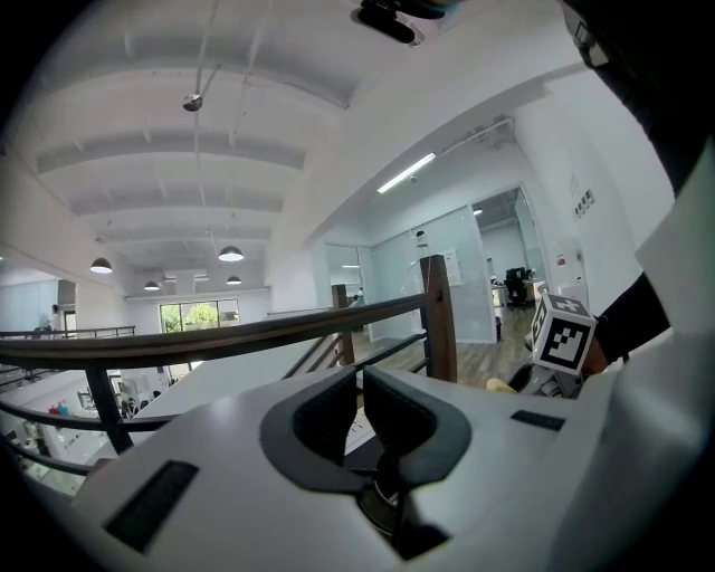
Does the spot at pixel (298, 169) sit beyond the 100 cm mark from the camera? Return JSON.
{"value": true}
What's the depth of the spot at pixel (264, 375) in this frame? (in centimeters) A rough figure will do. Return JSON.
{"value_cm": 156}
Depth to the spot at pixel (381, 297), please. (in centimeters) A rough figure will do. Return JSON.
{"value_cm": 409}
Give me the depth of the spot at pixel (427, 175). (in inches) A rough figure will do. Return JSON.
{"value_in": 113}
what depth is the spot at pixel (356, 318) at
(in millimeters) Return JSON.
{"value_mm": 631}
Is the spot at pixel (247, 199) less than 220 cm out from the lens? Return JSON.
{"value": false}
